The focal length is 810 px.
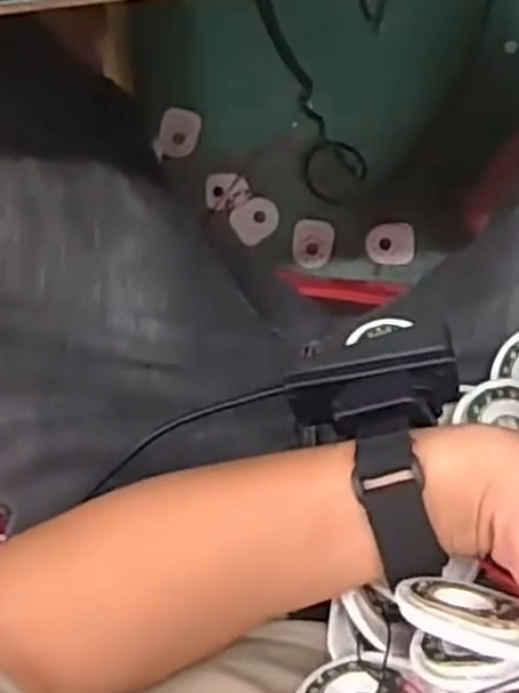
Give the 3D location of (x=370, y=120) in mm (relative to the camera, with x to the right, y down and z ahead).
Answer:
(132, -269, 958)

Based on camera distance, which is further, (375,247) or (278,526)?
(375,247)

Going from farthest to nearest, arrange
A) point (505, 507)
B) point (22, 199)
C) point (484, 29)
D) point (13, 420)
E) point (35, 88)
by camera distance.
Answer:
point (484, 29), point (35, 88), point (22, 199), point (13, 420), point (505, 507)

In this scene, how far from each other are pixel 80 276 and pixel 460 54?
67.2 cm

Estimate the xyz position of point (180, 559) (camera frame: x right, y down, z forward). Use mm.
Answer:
(-31, 84, 321)

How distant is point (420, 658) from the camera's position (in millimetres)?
304

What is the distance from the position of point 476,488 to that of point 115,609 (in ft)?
0.474

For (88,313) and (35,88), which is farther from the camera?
(35,88)

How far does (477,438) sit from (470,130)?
2.492 ft

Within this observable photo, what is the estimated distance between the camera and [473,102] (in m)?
0.957

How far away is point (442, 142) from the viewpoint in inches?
38.21

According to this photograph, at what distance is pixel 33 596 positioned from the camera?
1.031 ft

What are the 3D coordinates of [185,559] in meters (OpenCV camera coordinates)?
(-0.029, 0.084, 0.321)

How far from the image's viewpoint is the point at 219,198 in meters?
1.008

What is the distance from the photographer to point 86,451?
40.6 cm

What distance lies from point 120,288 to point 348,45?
1.957ft

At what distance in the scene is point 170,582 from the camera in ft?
1.048

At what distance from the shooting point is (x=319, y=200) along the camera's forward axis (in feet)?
3.221

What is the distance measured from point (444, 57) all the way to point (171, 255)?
603 mm

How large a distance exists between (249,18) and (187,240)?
52.4cm

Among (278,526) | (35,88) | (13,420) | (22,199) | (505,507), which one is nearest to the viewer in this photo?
(505,507)

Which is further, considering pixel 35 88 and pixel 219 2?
pixel 219 2

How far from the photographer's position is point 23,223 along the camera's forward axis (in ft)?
1.495
